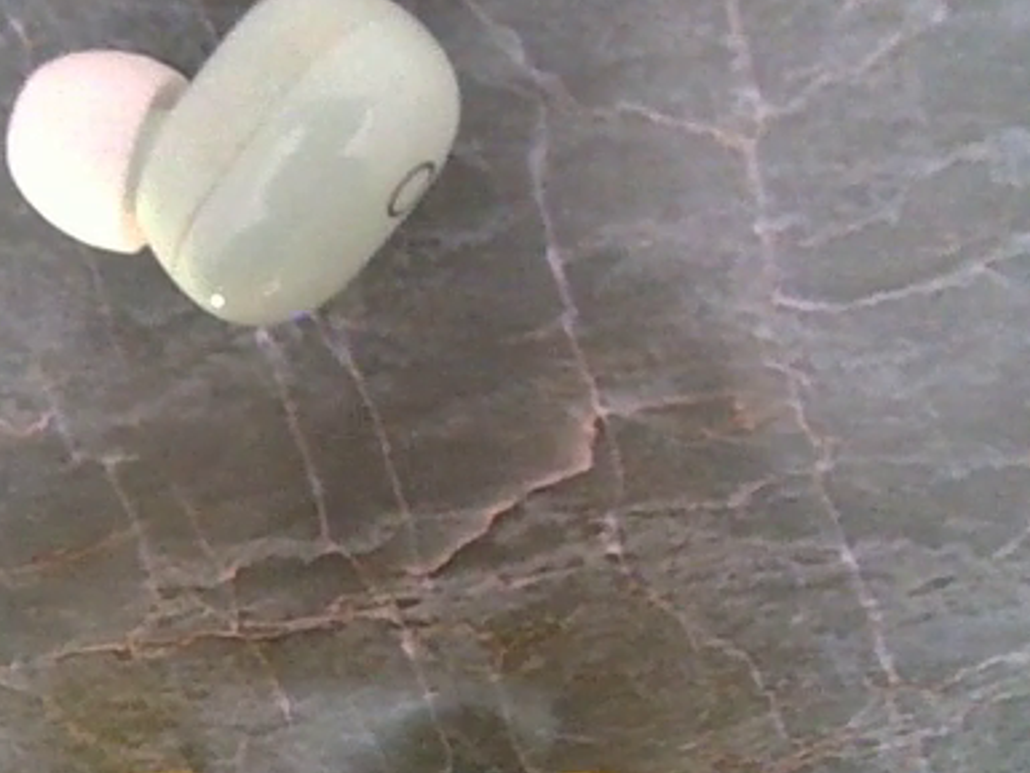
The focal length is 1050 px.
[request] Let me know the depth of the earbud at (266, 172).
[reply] Estimated at 6 centimetres.
